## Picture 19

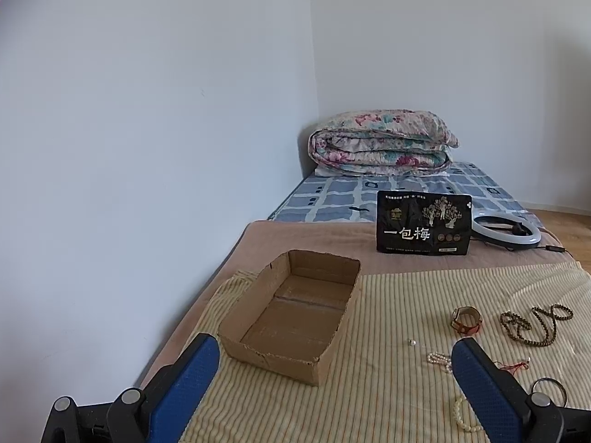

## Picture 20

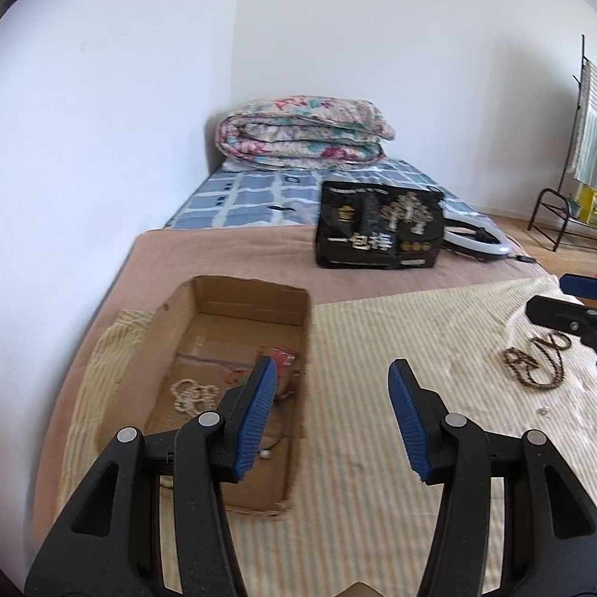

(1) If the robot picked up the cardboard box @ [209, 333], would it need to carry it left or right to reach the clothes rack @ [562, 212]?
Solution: Right
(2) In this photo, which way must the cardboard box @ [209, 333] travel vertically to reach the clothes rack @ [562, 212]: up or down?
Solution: Up
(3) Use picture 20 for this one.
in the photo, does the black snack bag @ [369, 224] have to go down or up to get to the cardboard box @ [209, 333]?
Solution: Down
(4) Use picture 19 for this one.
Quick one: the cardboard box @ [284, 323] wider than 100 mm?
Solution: Yep
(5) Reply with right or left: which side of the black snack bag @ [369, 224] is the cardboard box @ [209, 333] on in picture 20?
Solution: Left
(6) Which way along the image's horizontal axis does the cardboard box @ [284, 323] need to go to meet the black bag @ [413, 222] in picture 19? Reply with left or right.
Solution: Right
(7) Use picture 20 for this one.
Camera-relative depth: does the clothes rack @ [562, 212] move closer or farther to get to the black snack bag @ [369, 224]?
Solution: Closer
